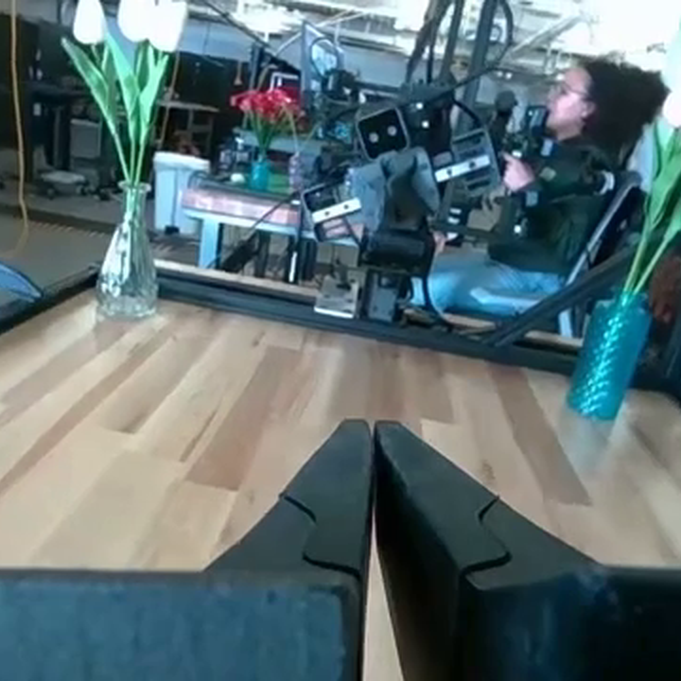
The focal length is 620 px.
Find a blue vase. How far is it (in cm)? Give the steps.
Location: (621, 320)
Endpoints: (592, 416), (629, 293)
Apparent size = sqrt((629 - 592)^2 + (416 - 293)^2) = 128 px
True size ≈ 13.2 cm
Distance from the camera = focal length * true size / apparent size = 620 * 13.2 / 128 = 63.9 cm
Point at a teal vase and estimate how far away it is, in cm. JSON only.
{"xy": [260, 171], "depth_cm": 213.6}
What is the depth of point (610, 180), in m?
2.00
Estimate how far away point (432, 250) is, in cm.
73.0
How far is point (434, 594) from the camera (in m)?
0.07
